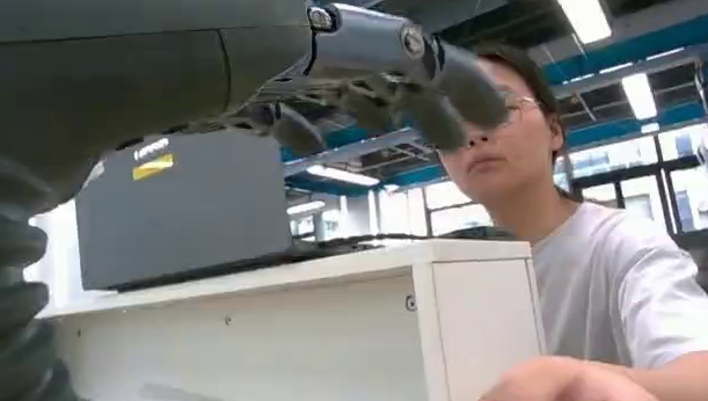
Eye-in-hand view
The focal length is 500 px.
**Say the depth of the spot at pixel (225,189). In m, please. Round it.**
Approx. 0.42 m.

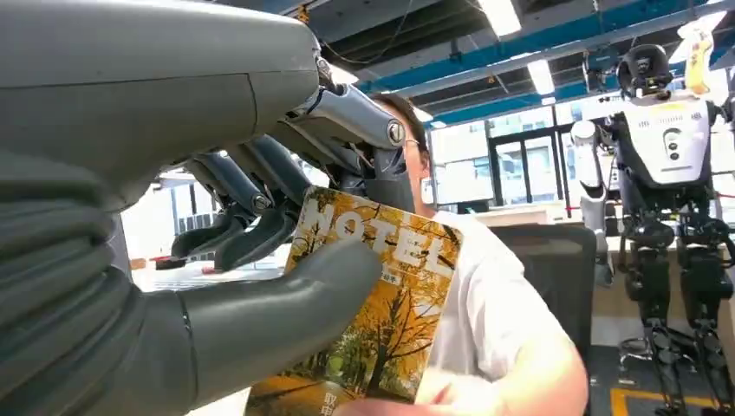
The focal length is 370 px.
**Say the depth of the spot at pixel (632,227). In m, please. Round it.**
Approx. 1.59 m.

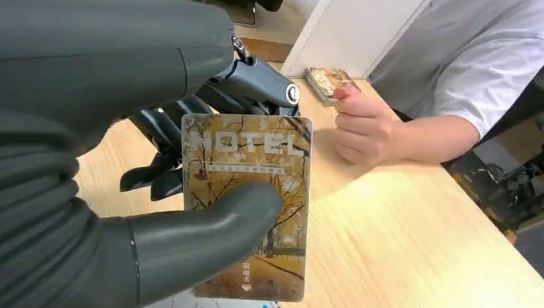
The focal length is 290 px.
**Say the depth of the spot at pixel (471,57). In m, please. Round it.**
Approx. 0.44 m.

